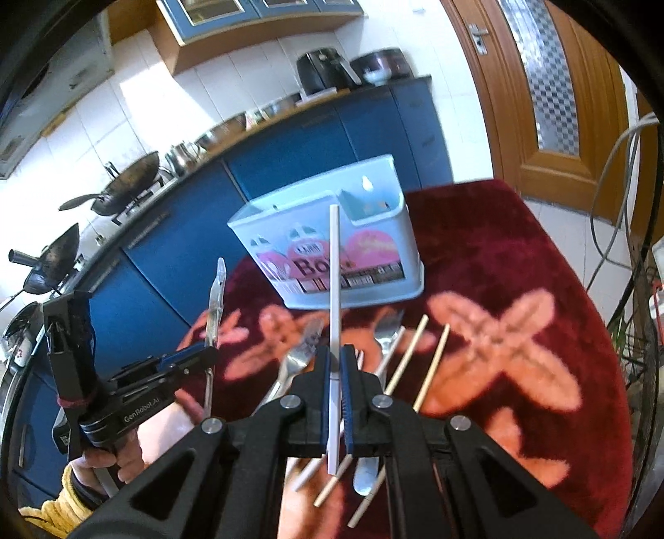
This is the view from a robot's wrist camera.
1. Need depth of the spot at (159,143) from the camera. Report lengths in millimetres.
Its depth is about 818 millimetres.
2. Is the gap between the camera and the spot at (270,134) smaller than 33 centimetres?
No
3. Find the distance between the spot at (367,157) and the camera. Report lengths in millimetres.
The camera is 959 millimetres from the spot at (367,157).
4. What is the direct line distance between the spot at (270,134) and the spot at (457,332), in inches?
They're about 30.3 inches apart.
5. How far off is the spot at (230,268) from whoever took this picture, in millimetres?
Around 751 millimetres.
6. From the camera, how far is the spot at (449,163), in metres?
Approximately 1.373 metres.
